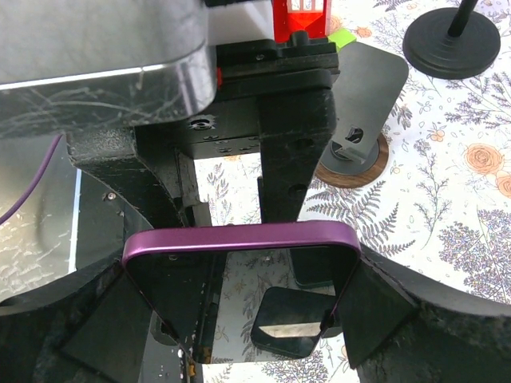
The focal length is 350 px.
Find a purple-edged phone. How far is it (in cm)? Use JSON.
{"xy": [211, 273], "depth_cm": 10.8}
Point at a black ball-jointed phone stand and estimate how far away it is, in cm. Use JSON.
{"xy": [451, 39], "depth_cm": 42.8}
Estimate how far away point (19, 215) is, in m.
0.44
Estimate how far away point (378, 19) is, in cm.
48.7
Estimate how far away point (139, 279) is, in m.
0.11
